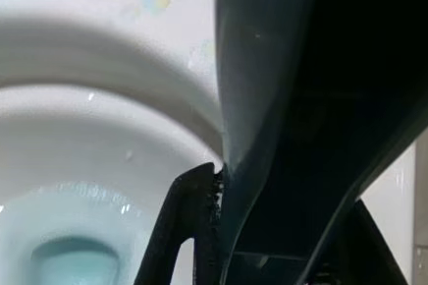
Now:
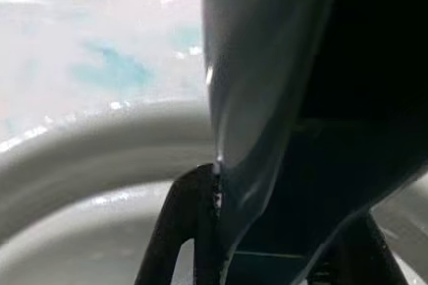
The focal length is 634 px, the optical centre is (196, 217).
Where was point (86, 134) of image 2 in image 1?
out of view
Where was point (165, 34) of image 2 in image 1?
out of view
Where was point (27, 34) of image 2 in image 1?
out of view
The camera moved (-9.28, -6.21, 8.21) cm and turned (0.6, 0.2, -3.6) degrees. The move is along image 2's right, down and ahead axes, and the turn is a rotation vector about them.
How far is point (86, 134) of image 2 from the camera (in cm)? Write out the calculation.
Same point in image 1: out of view, so can't triangulate
Depth by eye ≈ 23.8 cm
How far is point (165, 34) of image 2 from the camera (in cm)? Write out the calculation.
Same point in image 1: out of view, so can't triangulate
Depth by eye ≈ 24.1 cm
